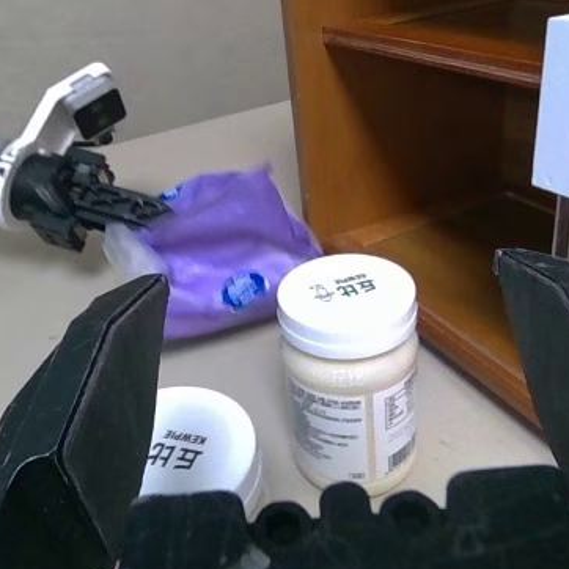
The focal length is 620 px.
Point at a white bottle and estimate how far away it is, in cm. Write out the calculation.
Pixel: (348, 305)
Edges: (286, 374), (414, 374)
Apparent size = 414 - 286 = 128 px
True size ~ 4.8 cm
Depth = focal length * true size / apparent size = 620 * 4.8 / 128 = 23.2 cm
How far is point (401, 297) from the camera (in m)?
0.228
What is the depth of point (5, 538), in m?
0.062
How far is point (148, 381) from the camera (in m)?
0.096
